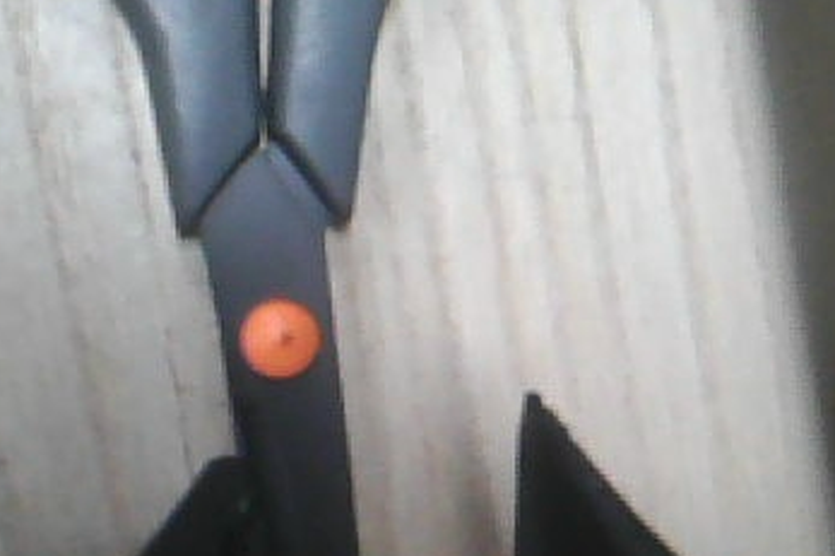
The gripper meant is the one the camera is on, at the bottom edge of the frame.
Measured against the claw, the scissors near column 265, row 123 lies left.
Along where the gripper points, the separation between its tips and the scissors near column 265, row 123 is 2 in.
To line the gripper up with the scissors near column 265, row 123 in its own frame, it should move 1 in to the left and 1 in up.
